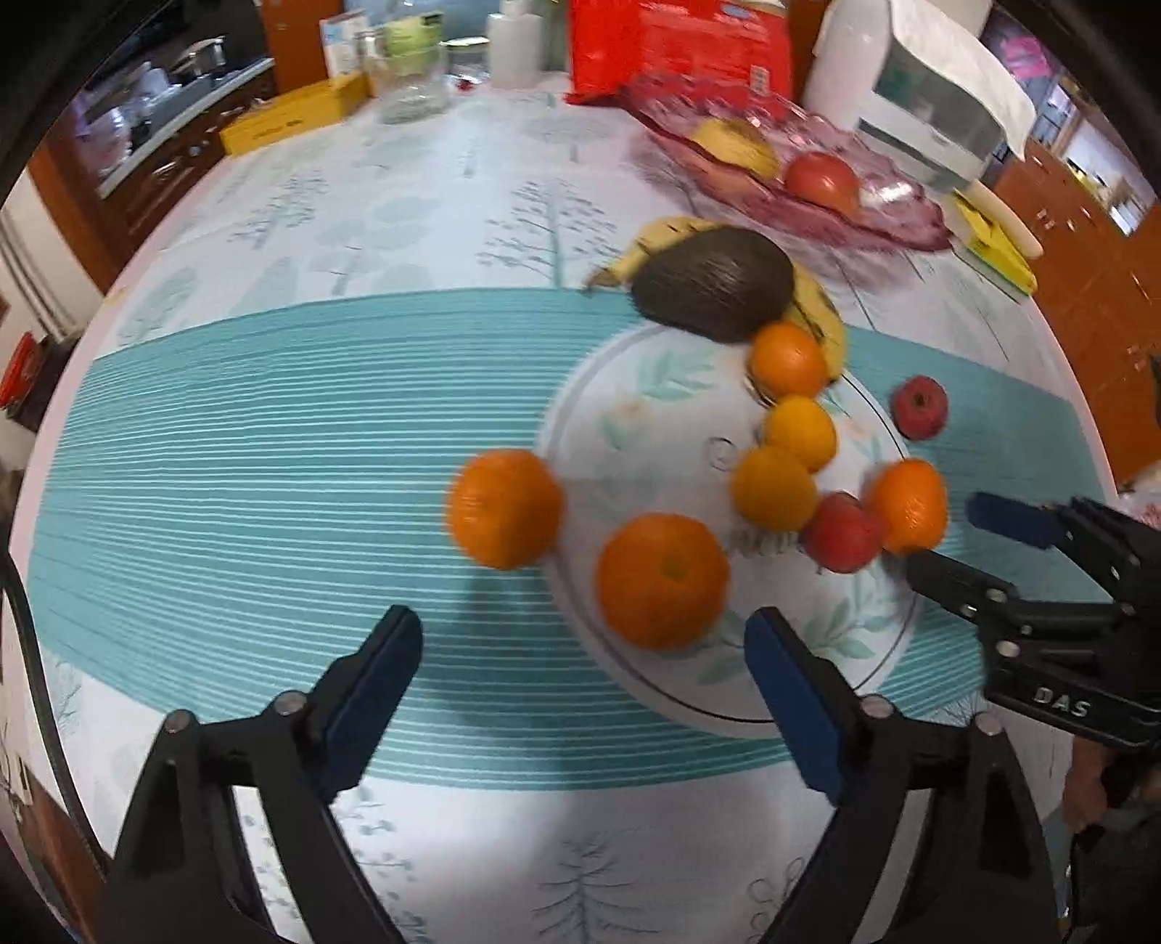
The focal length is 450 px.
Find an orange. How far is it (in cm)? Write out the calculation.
Position in the image: (662, 579)
Edge pixels: (650, 650), (671, 514)
Span in pixels = √((671 − 650)² + (650 − 514)²) = 138 px
Real span ≈ 4.4 cm
Depth = focal length × real span ÷ span in pixels = 450 × 4.4 ÷ 138 = 14.3 cm
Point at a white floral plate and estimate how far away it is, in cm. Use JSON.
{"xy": [638, 407], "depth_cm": 19.5}
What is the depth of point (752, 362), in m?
0.188
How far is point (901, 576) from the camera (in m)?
0.173
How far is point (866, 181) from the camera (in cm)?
26.9
